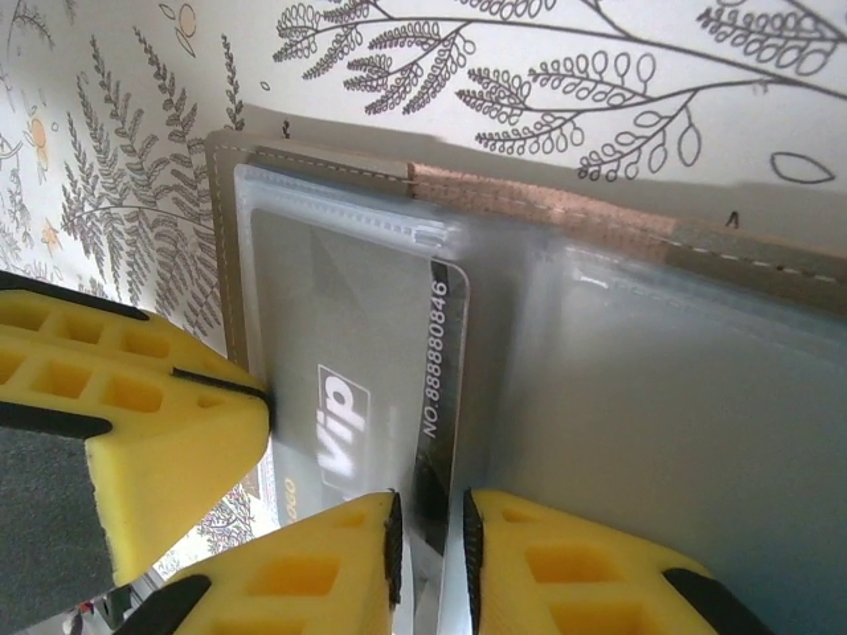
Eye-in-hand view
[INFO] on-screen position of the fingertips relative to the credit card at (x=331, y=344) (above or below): below
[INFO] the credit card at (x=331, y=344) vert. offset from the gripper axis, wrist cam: up by 2.5 cm
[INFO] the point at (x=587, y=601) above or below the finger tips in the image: below
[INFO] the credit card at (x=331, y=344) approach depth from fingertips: 1.9 cm
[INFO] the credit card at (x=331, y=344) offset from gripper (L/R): left by 1.9 cm
